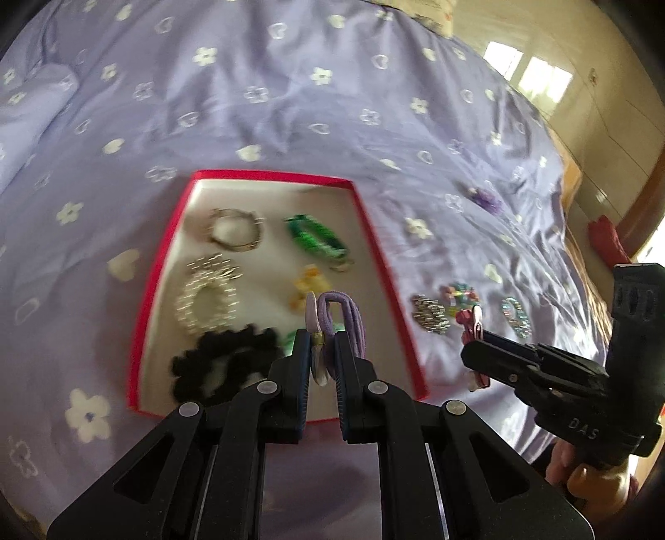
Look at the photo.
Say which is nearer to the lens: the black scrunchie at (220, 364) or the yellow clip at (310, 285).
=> the black scrunchie
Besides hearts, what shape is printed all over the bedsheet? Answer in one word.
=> Flowers
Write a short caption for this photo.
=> Gripper holding a hair tie over a tray
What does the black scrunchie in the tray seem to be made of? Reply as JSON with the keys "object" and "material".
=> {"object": "black scrunchie", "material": "fabric"}
